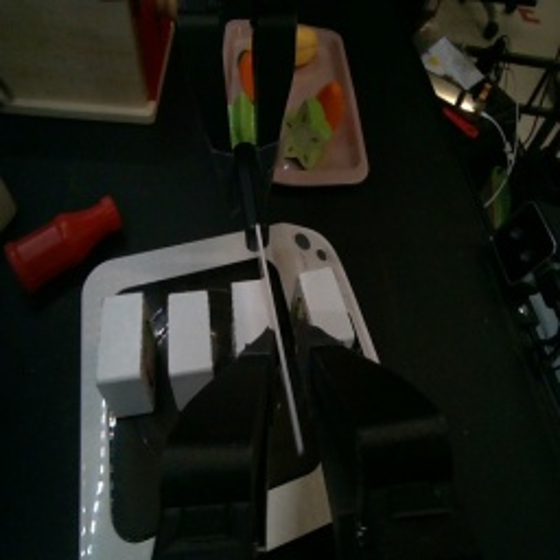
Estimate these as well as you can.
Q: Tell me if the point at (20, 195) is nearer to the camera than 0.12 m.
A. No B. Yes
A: A
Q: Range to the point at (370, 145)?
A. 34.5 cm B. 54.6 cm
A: A
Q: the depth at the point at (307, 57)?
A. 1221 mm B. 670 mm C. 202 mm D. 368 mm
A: D
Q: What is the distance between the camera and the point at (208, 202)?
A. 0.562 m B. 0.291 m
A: B
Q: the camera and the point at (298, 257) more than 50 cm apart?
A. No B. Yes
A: A
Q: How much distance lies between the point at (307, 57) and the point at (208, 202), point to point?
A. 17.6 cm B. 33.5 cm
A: A
